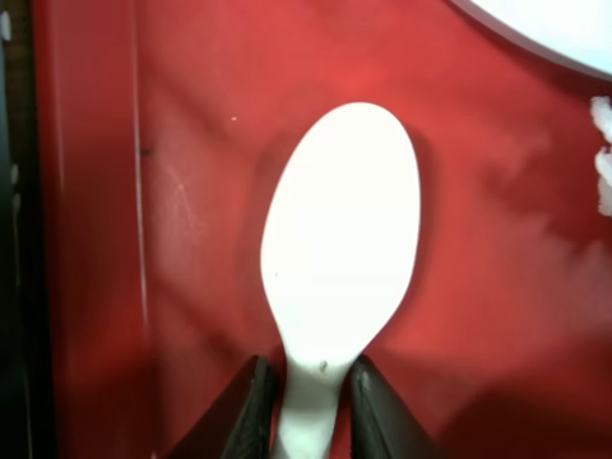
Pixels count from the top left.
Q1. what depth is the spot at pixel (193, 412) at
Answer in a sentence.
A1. I'd say 0.102m.

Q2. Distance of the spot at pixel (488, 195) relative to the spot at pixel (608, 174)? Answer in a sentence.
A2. It's about 0.023m.

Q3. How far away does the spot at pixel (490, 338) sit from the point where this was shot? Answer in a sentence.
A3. It's about 0.093m away.

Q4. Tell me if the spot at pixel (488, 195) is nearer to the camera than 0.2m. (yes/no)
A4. yes

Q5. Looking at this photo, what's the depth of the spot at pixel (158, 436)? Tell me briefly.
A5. Maybe 0.103m.

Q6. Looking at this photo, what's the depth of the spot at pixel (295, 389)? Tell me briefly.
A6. Close to 0.092m.

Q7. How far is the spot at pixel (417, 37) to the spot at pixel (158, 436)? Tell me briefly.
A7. Around 0.114m.

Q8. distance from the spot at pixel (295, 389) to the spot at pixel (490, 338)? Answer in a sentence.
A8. It comes to 0.046m.

